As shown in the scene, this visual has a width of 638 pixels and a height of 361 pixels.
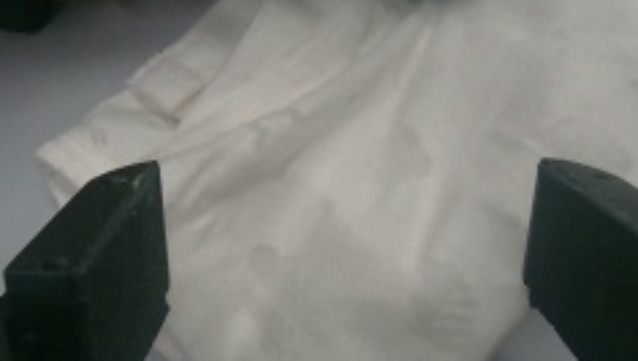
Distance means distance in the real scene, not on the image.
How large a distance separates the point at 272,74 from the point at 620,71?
87 millimetres

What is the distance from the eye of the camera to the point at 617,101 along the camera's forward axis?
11.5 cm

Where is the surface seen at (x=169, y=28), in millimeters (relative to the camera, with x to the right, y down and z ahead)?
(-49, -49, 194)

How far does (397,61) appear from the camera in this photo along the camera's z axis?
0.504 ft

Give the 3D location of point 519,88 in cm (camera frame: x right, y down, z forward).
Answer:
(4.3, -2.0, 12.8)

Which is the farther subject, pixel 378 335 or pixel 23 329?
pixel 378 335

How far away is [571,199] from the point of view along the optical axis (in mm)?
88

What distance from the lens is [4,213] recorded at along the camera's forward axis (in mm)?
167

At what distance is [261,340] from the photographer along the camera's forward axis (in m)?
0.117

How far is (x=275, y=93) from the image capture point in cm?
16.3

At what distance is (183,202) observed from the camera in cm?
14.1

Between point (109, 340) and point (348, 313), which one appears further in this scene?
point (348, 313)

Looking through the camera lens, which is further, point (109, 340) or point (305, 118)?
point (305, 118)

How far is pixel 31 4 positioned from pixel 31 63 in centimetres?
2.1

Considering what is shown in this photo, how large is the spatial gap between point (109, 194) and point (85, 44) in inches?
5.14

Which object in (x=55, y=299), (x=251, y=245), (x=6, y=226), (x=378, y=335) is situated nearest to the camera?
(x=55, y=299)

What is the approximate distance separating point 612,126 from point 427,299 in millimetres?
48

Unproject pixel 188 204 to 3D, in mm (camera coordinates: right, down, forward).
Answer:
(-32, 6, 142)

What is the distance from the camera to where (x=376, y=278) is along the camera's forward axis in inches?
4.48

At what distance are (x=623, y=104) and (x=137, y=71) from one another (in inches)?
5.26

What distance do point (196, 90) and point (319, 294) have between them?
0.266 ft

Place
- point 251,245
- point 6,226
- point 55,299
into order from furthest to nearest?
1. point 6,226
2. point 251,245
3. point 55,299

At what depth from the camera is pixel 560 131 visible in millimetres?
116
